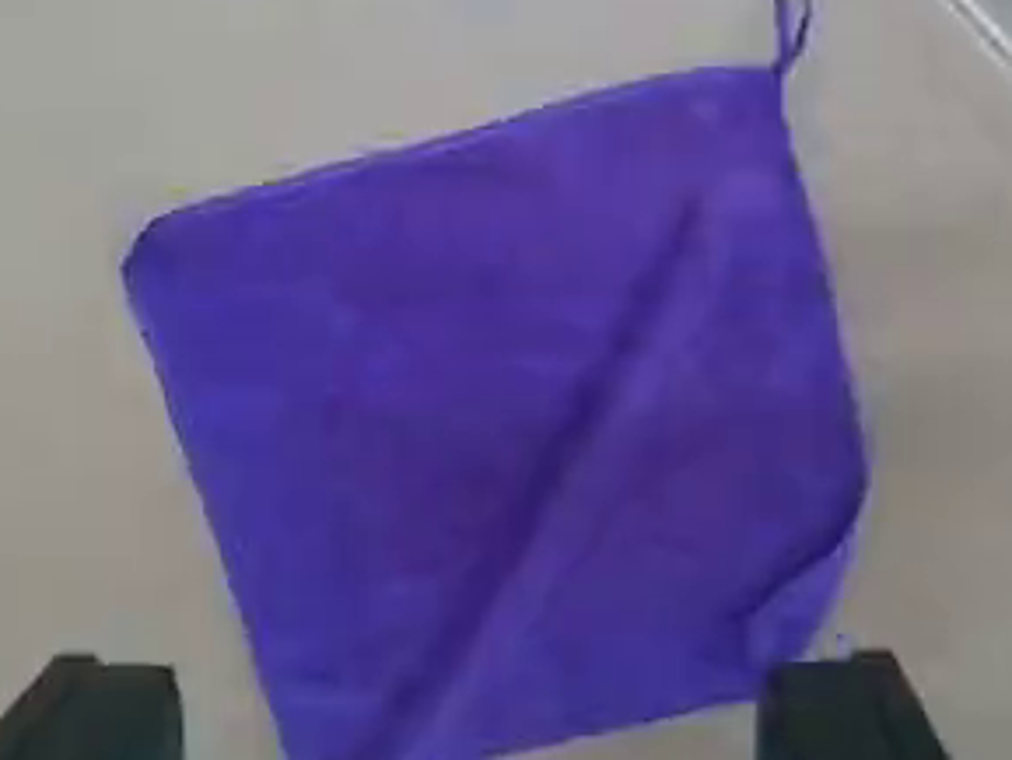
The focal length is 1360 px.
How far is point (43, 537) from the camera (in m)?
0.61
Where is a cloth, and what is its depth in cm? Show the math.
Location: (506, 383)
Edge pixels: (212, 517), (834, 314)
Size in pixels = sqrt((834 - 212)**2 + (517 - 314)**2) = 654 px
True size ~ 29.0 cm
Distance = focal length * true size / size in pixels = 1360 * 29.0 / 654 = 60.3 cm
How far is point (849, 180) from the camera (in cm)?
57.6
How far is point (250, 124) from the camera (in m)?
0.57
